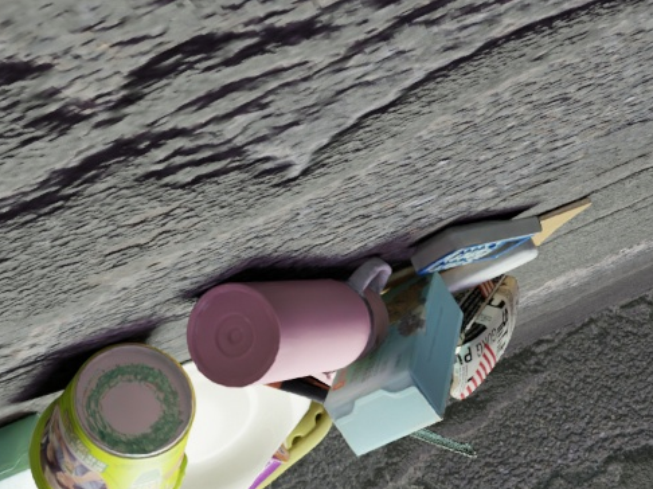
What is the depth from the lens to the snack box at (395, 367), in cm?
95.4
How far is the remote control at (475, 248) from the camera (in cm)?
94.3
